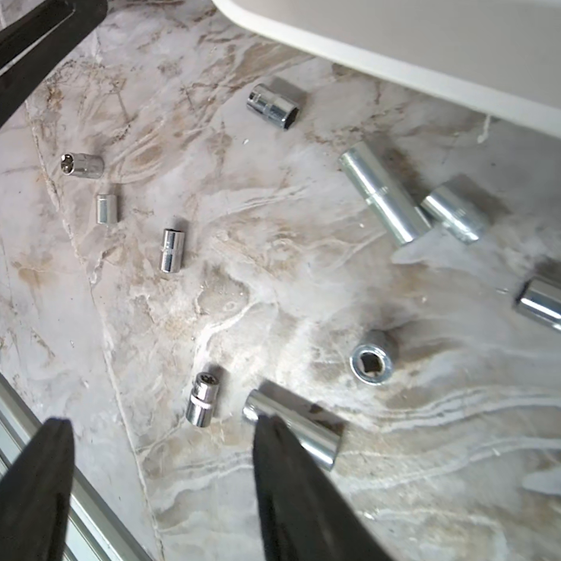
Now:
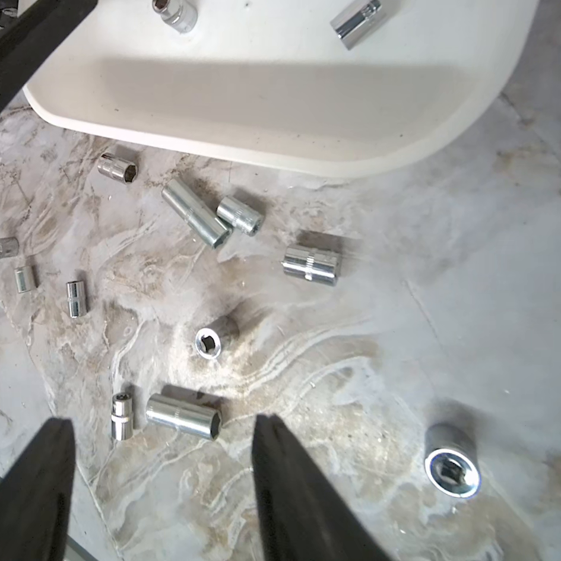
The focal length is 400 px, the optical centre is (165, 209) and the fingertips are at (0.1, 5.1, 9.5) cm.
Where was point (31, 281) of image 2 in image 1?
[113, 214]
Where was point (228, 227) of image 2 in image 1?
[432, 224]
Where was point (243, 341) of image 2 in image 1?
[401, 368]
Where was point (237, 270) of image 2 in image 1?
[418, 280]
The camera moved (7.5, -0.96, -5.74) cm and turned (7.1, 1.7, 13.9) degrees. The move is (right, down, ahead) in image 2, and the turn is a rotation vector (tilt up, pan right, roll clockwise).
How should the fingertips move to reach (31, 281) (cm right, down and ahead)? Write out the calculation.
Match in image 1: (113, 214)
Lens distortion: small
Without the rotation = (113, 214) rotated by (-7.1, -1.7, -13.9) degrees = (109, 278)
Parallax in x = 109 - 31 = 78 px
Pixels from centre = 109 - 165 = -56 px
Depth = (focal length * move right - pixels from centre * move ahead) / parallax = (400 * 7.5 - (-56) * (-5.74)) / 78 = (3000 - 321.44) / 78 = 2678.56 / 78 = 34.3 cm
Right of the camera ≈ -11.6 cm
Down from the camera ≈ 5.8 cm
From the fingertips = (right, down, depth) - fingertips = (-11.6, 5.8, 34.3) - (0.1, 5.1, 9.5) = (-11.7, 0.7, 24.8) cm
Would closing now pinch that exact spot? no
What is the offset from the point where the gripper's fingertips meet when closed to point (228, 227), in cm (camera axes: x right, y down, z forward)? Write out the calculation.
Match in image 1: (432, 224)
Lens distortion: small
Without the rotation = (432, 224) rotated by (-7.1, -1.7, -13.9) degrees = (418, 210)
Parallax in x = 418 - 228 = 190 px
Pixels from centre = 418 - 165 = 253 px
Depth = (focal length * move right - pixels from centre * move ahead) / parallax = (400 * 7.5 - 253 * (-5.74)) / 190 = (3000 - (-1452.22)) / 190 = 4452.22 / 190 = 23.4 cm
Right of the camera ≈ 3.7 cm
Down from the camera ≈ 0.9 cm
From the fingertips = (right, down, depth) - fingertips = (3.7, 0.9, 23.4) - (0.1, 5.1, 9.5) = (3.6, -4.2, 13.9) cm
Would closing now pinch that exact spot? no
